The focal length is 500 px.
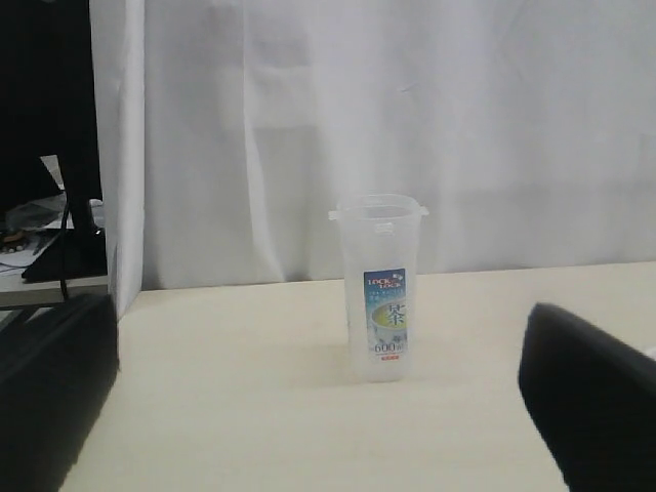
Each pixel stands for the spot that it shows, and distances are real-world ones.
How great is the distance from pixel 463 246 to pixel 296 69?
0.331m

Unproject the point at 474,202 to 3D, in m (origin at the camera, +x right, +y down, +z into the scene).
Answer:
(0.202, -0.028, 0.687)

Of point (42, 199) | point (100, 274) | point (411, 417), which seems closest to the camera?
point (411, 417)

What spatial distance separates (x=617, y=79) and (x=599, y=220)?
188 millimetres

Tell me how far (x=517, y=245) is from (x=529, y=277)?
0.048 m

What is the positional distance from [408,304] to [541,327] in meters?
0.376

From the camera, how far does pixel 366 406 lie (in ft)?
1.507

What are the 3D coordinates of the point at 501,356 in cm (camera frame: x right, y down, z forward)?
(18.1, 13.7, 52.1)

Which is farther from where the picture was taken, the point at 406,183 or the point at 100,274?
the point at 100,274

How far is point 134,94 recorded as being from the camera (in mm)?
590

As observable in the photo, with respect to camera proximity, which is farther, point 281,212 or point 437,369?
point 281,212

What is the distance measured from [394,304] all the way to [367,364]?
6.9 cm

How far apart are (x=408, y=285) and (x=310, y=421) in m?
0.148

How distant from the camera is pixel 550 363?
0.308ft

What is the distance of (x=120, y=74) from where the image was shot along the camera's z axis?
1.895 feet

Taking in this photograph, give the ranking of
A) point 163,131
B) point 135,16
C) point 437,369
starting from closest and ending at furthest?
point 437,369 → point 135,16 → point 163,131

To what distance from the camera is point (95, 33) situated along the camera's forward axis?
57.5cm

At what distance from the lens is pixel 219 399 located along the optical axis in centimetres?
47.9

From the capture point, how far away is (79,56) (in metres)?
0.680

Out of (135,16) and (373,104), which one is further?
(373,104)

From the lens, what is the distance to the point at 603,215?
0.701m

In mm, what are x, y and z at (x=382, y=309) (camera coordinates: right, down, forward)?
(52, 79, 461)

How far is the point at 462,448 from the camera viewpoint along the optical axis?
407 millimetres
